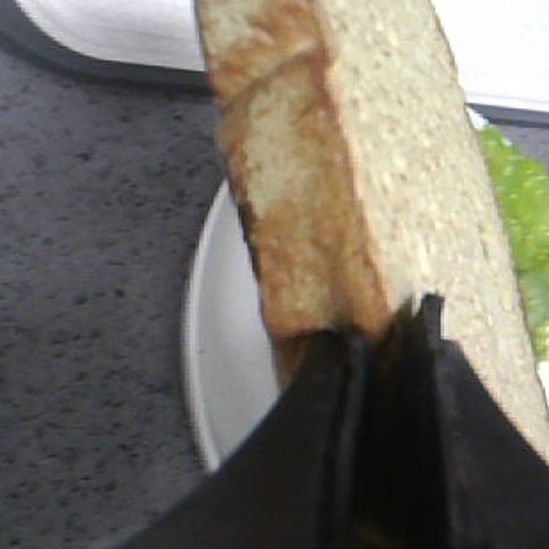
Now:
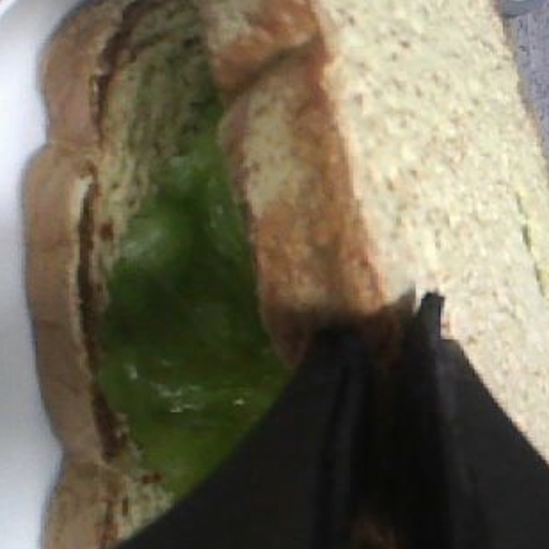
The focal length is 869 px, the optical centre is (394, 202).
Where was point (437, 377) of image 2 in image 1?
on the gripper
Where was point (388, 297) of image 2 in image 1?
moved
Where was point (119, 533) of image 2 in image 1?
hidden
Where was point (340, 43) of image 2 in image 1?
moved
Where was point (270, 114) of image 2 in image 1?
moved
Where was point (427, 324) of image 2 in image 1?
on the gripper
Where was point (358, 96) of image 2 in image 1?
moved
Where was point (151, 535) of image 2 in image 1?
on the gripper
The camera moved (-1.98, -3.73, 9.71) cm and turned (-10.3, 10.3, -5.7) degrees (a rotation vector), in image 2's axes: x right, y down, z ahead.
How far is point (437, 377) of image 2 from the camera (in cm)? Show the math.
In image 1: it moves with the camera, so can't triangulate
Depth ≈ 10.4 cm
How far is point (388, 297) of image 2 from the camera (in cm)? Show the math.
In image 1: it moved, so can't triangulate
Depth ≈ 12.0 cm
